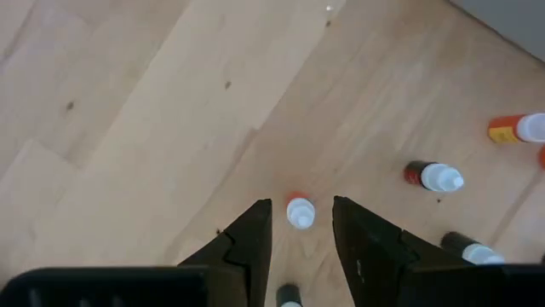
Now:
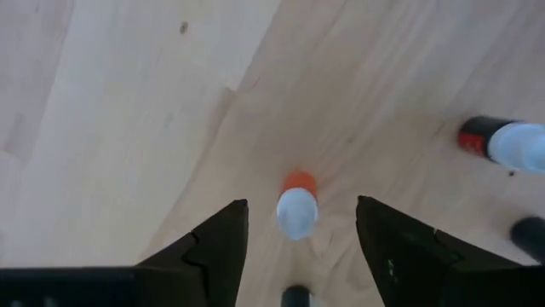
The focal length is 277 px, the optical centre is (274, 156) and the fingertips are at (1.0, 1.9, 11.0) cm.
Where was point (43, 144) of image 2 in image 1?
[99, 155]
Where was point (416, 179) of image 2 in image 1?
[378, 201]
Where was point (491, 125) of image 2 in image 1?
[423, 164]
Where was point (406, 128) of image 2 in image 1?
[371, 165]
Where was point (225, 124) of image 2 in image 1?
[247, 153]
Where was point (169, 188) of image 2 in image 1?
[196, 198]
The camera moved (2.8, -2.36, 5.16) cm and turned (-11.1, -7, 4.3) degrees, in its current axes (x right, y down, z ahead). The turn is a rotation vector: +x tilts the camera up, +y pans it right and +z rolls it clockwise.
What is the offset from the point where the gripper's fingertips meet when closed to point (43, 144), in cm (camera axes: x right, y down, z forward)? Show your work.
Match in image 1: (99, 155)
Lens distortion: small
Without the rotation = (99, 155) rotated by (11.1, 7, -4.3) degrees = (140, 114)
Parallax in x = 140 - 43 = 97 px
Pixels from centre = 140 - 274 = -134 px
Depth = (focal length · move right - pixels from centre · move ahead) / parallax = (277 · 2.8 - (-134) · 5.16) / 97 = (775.6 - (-691.44)) / 97 = 1467.04 / 97 = 15.1 cm
Right of the camera ≈ -12.8 cm
Down from the camera ≈ -0.6 cm
Offset = (right, down, depth) - fingertips = (-12.8, -0.6, 15.1) - (1.0, 1.9, 11.0) = (-13.8, -2.5, 4.1) cm
Between the fingers? no
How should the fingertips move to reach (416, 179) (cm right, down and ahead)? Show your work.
Match in image 1: (378, 201)
Lens distortion: small
Without the rotation = (378, 201) rotated by (11.1, 7, -4.3) degrees = (419, 138)
Parallax in y = 138 - 179 = -41 px
Pixels from centre = 138 - 156 = -18 px
Depth = (focal length · move down - pixels from centre · move ahead) / parallax = (277 · (-2.36) - (-18) · 5.16) / (-41) = (-653.72 - (-92.88)) / (-41) = -560.84 / (-41) = 13.7 cm
Right of the camera = (x - centre x) · depth / focal length = (416 - 274) · 13.7 / 277 = 7.0 cm
Down from the camera = (y - centre y) · depth / focal length = (179 - 156) · 13.7 / 277 = 1.1 cm
Offset = (right, down, depth) - fingertips = (7.0, 1.1, 13.7) - (1.0, 1.9, 11.0) = (6.0, -0.8, 2.7) cm
Between the fingers? no
